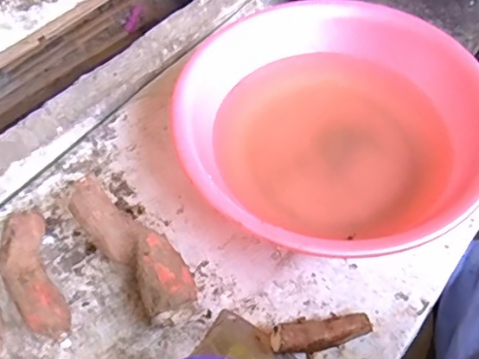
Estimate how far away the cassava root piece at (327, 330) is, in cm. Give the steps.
Opposite edges: (269, 340), (372, 328)
True size ≈ 12.1 cm
Apparent size = √((372 - 269)² + (340 - 328)²) = 104 px
Focal length ≈ 500 px
Distance from the camera = focal length × true size / apparent size = 500 × 12.1 / 104 = 58.2 cm
